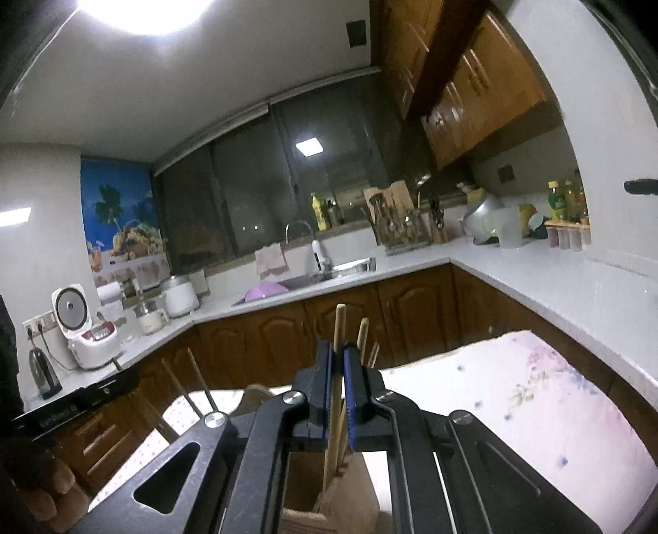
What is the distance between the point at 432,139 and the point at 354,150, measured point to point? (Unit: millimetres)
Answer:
Somewhere around 568 mm.
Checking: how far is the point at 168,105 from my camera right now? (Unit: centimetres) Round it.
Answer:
It's about 119 cm away.
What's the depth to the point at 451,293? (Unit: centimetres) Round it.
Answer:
Its depth is about 108 cm.
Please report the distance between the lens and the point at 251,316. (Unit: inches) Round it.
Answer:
Its depth is about 49 in.
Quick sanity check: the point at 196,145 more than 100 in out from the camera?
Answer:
no
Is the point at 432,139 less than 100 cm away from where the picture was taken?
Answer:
no
